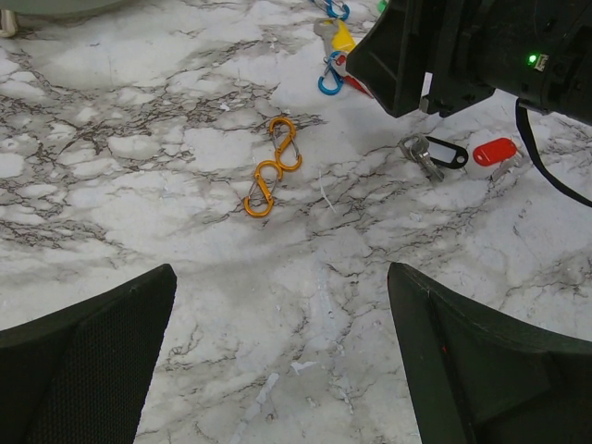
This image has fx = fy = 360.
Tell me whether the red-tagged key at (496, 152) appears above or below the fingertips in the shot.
In the shot, the red-tagged key at (496, 152) is above the fingertips.

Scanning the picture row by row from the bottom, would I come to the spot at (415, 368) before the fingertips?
Yes.

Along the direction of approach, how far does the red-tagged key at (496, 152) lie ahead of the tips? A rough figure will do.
Estimated 20 cm.

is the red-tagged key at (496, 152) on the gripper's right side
yes

